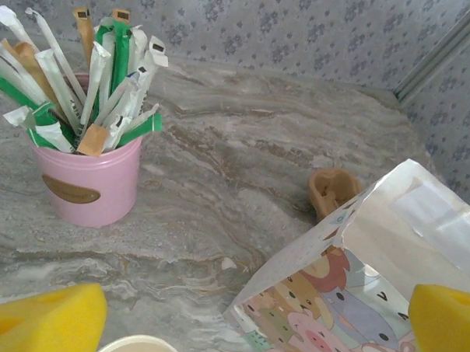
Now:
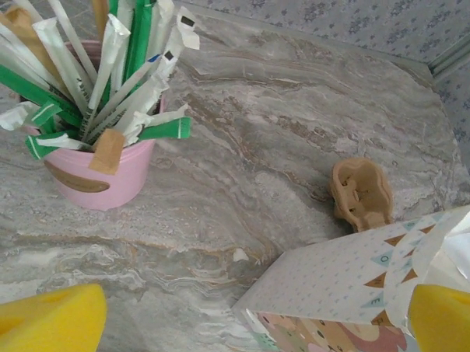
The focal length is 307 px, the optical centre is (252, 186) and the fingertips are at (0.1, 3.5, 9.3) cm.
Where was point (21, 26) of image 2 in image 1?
[26, 57]
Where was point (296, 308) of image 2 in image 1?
[272, 280]
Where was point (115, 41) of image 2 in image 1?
[100, 63]
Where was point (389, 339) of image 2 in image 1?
[336, 264]
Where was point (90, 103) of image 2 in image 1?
[81, 119]
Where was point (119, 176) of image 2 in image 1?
[109, 184]
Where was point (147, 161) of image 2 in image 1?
[135, 174]
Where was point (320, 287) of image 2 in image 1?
[291, 258]
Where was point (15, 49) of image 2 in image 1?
[20, 76]
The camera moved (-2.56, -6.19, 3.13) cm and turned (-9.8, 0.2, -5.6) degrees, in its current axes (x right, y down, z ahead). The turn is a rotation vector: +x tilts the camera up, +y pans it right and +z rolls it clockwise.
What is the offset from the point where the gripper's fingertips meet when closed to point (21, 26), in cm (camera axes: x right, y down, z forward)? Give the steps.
Match in image 1: (26, 57)
Lens distortion: small
Without the rotation = (26, 57) rotated by (9.8, -0.2, 5.6) degrees = (19, -36)
Disparity in y = -36 - 26 = -62 px
Pixels from centre = -36 - 186 = -222 px
Depth = (focal length * move down - pixels from centre * move ahead) / disparity = (307 * (-6.19) - (-222) * 3.13) / (-62) = (-1900.33 - (-694.86)) / (-62) = -1205.47 / (-62) = 19.4 cm
Right of the camera ~ -14.8 cm
Down from the camera ~ -10.3 cm
Offset = (right, down, depth) - fingertips = (-14.8, -10.3, 19.4) - (0.1, 3.5, 9.3) = (-14.9, -13.8, 10.1) cm
Would closing now pinch that exact spot? no
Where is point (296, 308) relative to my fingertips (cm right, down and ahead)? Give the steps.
Match in image 1: (272, 280)
Lens distortion: small
Without the rotation = (272, 280) rotated by (9.8, -0.2, 5.6) degrees = (264, 226)
Disparity in y = 226 - 308 = -82 px
Pixels from centre = 226 - 186 = 40 px
Depth = (focal length * move down - pixels from centre * move ahead) / disparity = (307 * (-6.19) - 40 * 3.13) / (-82) = (-1900.33 - 125.2) / (-82) = -2025.53 / (-82) = 24.7 cm
Right of the camera = (x - centre x) * depth / focal length = (296 - 252) * 24.7 / 307 = 3.5 cm
Down from the camera = (y - centre y) * depth / focal length = (308 - 186) * 24.7 / 307 = 9.8 cm
Offset = (right, down, depth) - fingertips = (3.5, 9.8, 24.7) - (0.1, 3.5, 9.3) = (3.4, 6.3, 15.4) cm
Would closing now pinch that exact spot? no
